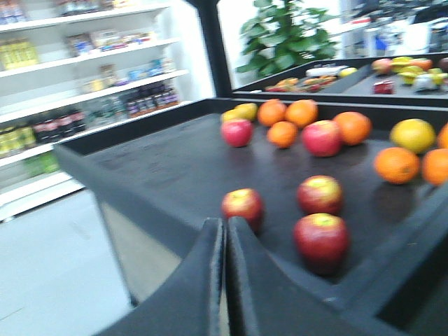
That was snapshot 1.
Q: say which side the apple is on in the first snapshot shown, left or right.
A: right
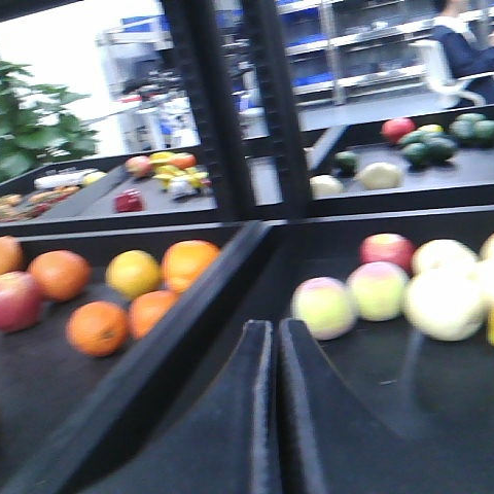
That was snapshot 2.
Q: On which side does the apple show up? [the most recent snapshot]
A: left
